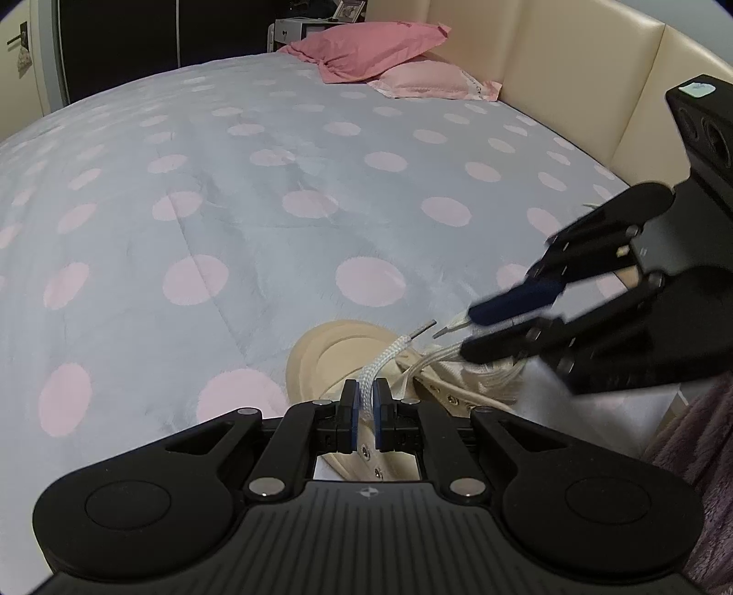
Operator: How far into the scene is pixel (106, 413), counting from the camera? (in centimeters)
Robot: 21.5 centimetres
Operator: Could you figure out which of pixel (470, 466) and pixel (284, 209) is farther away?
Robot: pixel (284, 209)
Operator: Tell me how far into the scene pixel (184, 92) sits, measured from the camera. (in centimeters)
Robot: 74.5 centimetres
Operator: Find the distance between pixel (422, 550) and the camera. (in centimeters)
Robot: 4.5 centimetres
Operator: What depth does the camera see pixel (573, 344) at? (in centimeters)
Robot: 14.1 centimetres
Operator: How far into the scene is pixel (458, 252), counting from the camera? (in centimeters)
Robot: 40.2 centimetres
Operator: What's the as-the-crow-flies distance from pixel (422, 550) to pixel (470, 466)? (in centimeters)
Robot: 2.7 centimetres
